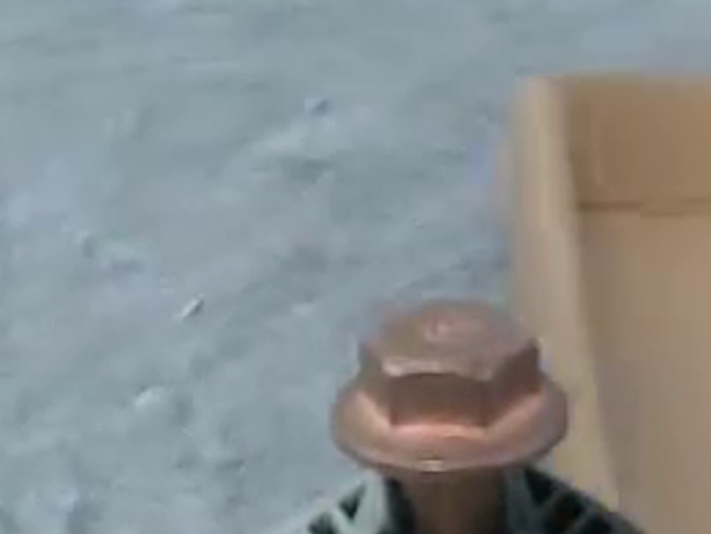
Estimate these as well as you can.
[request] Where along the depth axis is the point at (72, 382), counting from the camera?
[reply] 25 cm.
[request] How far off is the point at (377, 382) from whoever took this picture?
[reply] 11 cm.
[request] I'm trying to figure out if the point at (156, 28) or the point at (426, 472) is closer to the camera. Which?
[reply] The point at (426, 472).
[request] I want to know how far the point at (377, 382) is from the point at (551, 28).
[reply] 20 cm.
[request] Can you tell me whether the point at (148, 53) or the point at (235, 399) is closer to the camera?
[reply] The point at (235, 399).
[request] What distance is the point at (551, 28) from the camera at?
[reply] 30 cm.
